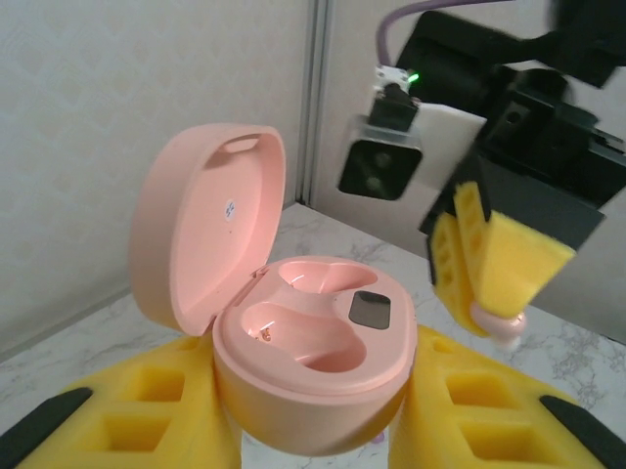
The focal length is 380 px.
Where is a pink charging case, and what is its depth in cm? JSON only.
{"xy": [314, 332], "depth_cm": 7.8}
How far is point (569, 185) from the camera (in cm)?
17.8
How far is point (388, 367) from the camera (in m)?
0.06
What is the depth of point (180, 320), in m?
0.07
